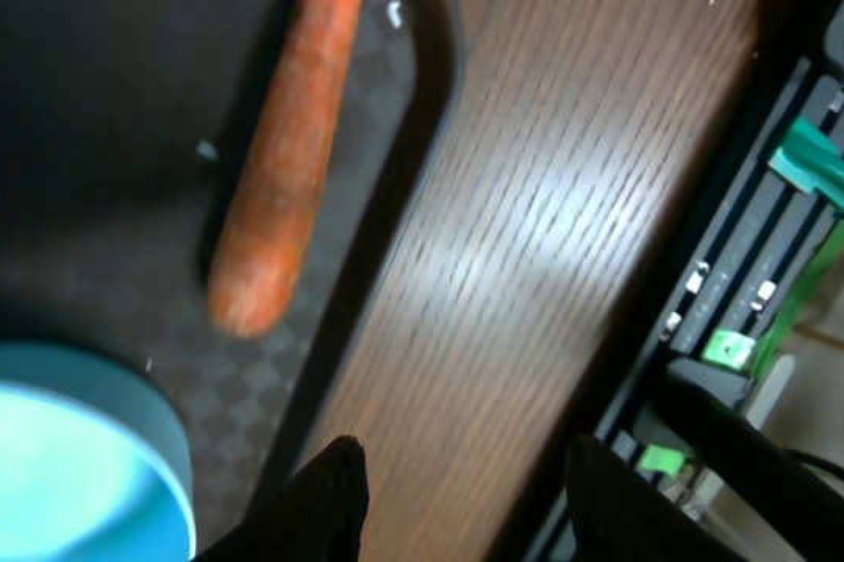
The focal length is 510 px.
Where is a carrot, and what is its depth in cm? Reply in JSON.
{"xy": [258, 259], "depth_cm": 15.8}
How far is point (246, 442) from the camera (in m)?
0.207
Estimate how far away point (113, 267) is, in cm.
17.2
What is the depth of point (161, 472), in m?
0.151
